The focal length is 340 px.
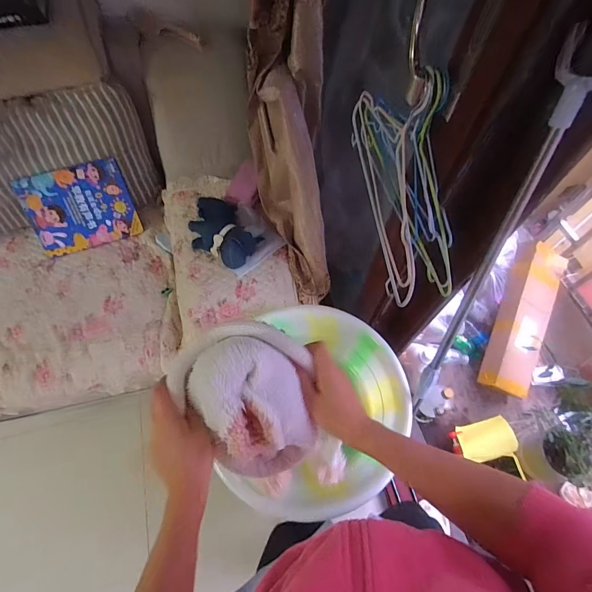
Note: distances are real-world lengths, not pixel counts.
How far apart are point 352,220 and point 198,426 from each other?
984mm

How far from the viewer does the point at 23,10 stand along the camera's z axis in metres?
0.866

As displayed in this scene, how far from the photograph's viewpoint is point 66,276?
1049 mm

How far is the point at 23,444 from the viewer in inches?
43.94

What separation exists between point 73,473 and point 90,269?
77.7cm

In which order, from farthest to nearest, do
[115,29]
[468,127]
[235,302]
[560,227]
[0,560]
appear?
[560,227] → [0,560] → [115,29] → [235,302] → [468,127]

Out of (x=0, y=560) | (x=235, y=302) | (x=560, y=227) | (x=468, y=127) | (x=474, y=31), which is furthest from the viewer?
(x=560, y=227)

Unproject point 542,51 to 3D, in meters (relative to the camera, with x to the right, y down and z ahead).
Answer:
(0.264, -0.262, 0.367)

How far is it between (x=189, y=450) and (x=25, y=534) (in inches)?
52.24

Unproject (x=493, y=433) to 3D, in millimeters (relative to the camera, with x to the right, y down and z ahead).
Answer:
(688, 480, 1192)

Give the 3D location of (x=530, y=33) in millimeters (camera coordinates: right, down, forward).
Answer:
(231, -258, 338)

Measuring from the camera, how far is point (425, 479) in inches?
14.39

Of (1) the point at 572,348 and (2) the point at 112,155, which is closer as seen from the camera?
(2) the point at 112,155

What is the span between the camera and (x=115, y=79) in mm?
1073

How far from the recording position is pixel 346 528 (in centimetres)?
32.6

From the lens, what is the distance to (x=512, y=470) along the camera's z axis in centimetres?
116.8

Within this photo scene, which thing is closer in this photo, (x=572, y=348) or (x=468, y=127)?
(x=468, y=127)

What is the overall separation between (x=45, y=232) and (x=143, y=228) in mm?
280

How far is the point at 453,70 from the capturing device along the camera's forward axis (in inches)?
16.74

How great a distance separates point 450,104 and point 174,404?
1.672ft

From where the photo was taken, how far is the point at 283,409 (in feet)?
1.241

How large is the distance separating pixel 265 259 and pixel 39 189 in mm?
713

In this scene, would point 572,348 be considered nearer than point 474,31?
No
